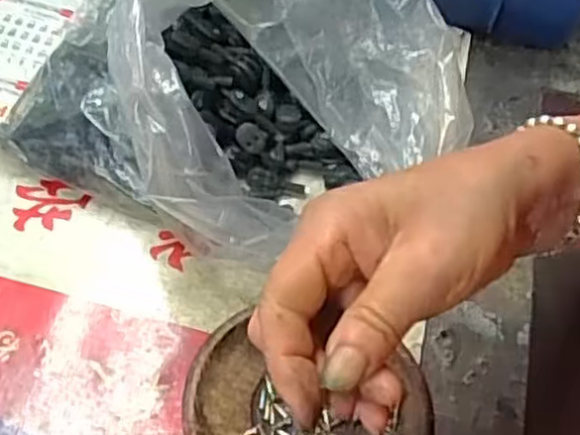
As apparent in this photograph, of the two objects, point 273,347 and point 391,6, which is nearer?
point 273,347

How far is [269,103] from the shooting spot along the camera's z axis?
17.68 inches

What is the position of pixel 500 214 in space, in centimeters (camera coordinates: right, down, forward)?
(7.9, -0.1, 28.7)

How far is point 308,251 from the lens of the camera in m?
0.278

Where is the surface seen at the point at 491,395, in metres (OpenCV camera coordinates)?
(0.102, 0.091, 0.395)

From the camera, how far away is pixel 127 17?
371 mm

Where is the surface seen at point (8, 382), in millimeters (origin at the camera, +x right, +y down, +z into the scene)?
(-143, 84, 377)

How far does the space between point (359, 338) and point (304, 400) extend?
1.23 inches

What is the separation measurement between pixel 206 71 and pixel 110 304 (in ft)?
0.489

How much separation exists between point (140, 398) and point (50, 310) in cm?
7.0

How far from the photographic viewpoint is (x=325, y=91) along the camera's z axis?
43.9 cm

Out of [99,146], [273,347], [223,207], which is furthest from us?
[99,146]

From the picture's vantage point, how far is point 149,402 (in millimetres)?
376

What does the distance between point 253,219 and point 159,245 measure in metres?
0.077

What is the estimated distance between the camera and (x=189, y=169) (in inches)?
14.62

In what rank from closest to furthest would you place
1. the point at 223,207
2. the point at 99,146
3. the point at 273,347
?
the point at 273,347, the point at 223,207, the point at 99,146

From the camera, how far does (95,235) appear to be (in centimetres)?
42.7

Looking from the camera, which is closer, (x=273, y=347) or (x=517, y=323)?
(x=273, y=347)

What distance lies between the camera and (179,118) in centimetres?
36.6

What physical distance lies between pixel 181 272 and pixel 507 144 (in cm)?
19.1

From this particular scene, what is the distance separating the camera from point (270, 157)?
44.4 centimetres

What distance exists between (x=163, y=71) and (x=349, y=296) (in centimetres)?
15.3
